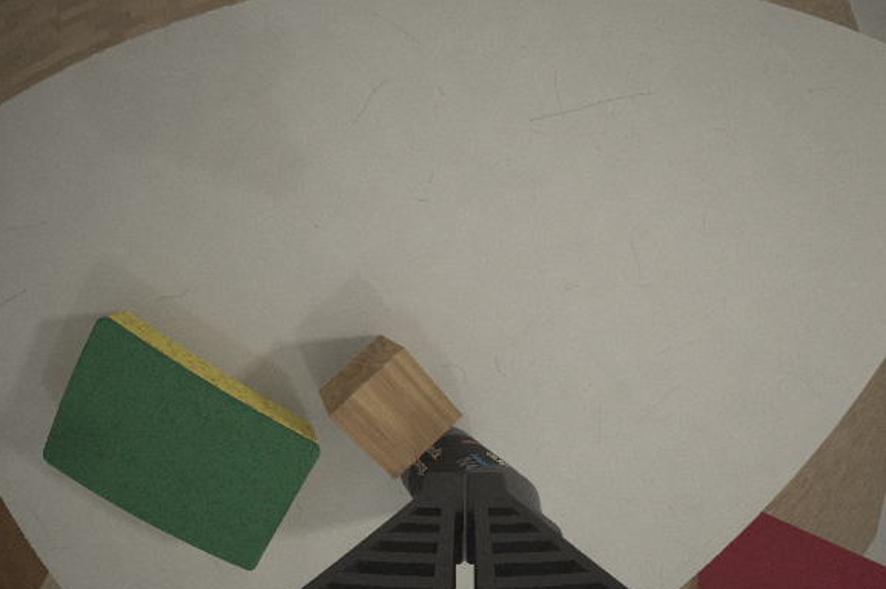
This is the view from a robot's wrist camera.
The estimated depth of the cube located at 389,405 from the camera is 18.7 centimeters.
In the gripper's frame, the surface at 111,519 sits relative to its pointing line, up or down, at 6.4 centimeters down.
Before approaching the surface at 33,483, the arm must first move 21.5 centimeters to the left and 4.3 centimeters down.
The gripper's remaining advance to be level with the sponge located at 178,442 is 4.8 centimeters.
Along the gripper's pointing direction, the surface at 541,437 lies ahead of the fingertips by 15.1 centimeters.
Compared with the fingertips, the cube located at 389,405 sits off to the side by 3.0 centimeters to the left.
